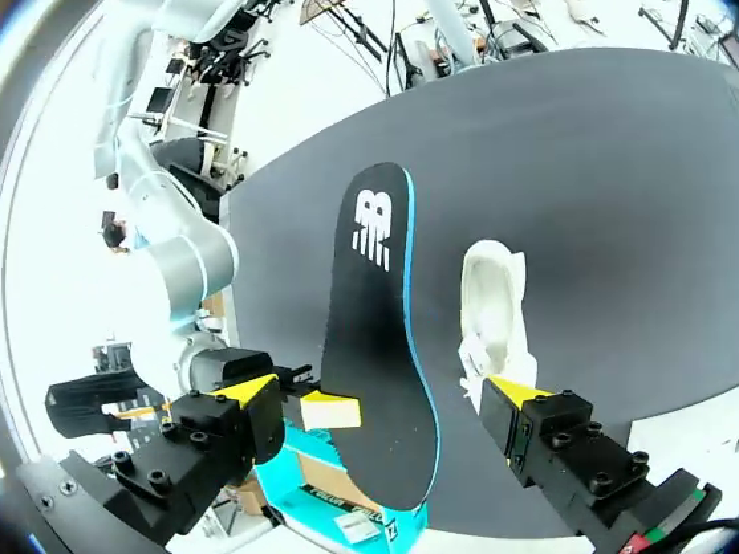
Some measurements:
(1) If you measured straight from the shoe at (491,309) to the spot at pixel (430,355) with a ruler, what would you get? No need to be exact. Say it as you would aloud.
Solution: fifteen centimetres
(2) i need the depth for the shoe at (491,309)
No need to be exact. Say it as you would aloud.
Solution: thirty-seven centimetres
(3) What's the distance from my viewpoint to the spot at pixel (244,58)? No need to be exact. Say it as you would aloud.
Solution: two hundred twenty-two centimetres
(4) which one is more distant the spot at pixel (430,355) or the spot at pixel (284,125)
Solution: the spot at pixel (284,125)
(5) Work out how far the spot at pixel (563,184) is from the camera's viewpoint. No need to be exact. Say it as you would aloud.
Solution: thirty-four centimetres
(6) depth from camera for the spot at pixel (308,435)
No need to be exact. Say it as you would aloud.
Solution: fifty-one centimetres
